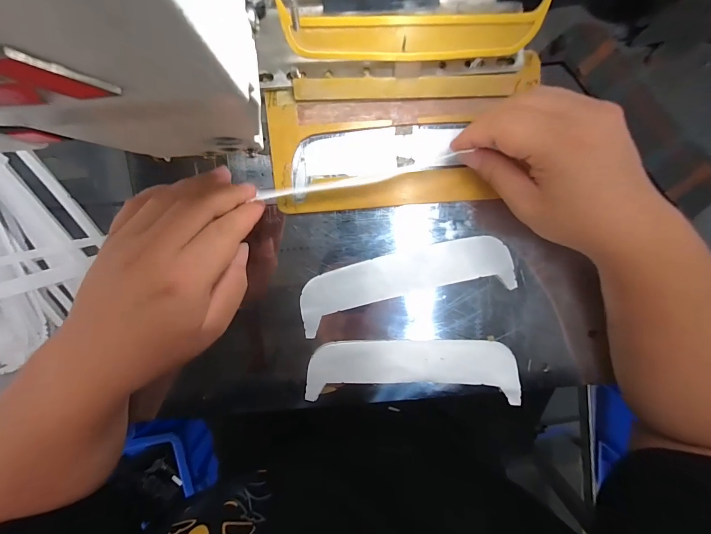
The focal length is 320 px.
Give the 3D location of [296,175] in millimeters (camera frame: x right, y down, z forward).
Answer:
(-51, -78, 271)

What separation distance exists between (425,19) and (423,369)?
0.28 metres

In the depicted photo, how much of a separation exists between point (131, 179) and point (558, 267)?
39.0cm

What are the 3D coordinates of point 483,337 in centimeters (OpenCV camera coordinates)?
(12.0, 6.6, 29.8)

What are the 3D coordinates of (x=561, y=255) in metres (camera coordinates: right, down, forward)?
(0.185, -0.010, 0.286)

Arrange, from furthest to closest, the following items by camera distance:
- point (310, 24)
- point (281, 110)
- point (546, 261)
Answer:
point (546, 261) → point (281, 110) → point (310, 24)

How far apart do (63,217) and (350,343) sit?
273 millimetres

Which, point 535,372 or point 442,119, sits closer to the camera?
point 442,119

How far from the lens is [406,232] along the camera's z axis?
0.28m

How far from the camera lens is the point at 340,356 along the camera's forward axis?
296 mm

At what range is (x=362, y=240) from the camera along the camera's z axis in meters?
0.28

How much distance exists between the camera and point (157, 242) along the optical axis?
186mm

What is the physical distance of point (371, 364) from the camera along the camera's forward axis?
0.30m

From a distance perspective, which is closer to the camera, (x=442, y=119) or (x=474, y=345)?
(x=442, y=119)

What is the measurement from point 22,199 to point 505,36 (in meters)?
0.41

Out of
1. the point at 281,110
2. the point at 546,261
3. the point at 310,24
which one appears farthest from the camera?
the point at 546,261

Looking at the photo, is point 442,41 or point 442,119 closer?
point 442,41

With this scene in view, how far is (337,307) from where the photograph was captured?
0.953ft

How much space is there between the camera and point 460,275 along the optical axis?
0.946ft

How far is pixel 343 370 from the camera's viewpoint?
0.30m

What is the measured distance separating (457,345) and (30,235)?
38.9 centimetres

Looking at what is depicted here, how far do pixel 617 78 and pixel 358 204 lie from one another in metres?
0.25

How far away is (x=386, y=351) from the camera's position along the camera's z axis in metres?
0.29
